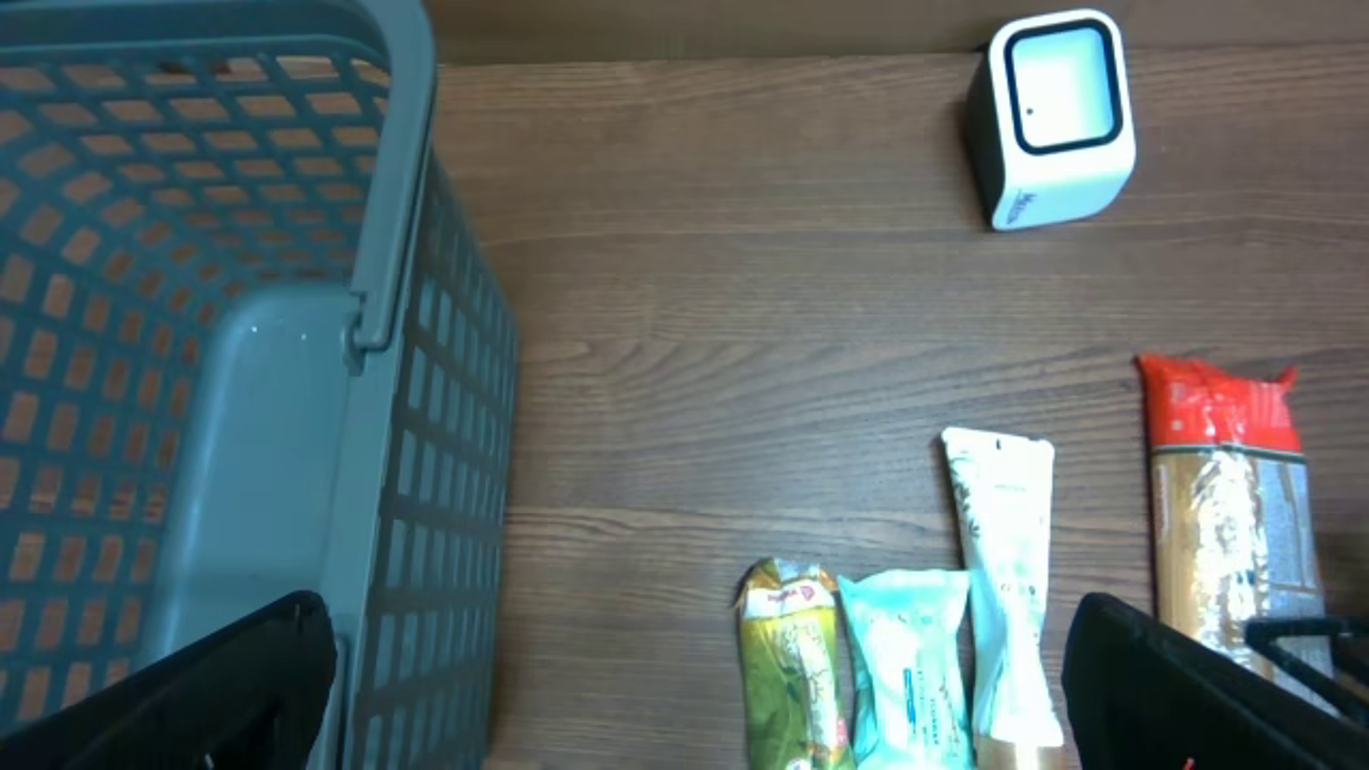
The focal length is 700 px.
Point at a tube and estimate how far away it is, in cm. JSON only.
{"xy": [1000, 463], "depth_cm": 45.3}
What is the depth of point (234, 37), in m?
0.293
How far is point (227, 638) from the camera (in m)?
0.076
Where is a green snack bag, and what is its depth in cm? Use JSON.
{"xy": [786, 602], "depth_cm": 42.0}
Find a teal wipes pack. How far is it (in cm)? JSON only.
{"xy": [905, 606], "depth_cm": 42.8}
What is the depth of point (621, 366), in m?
0.514
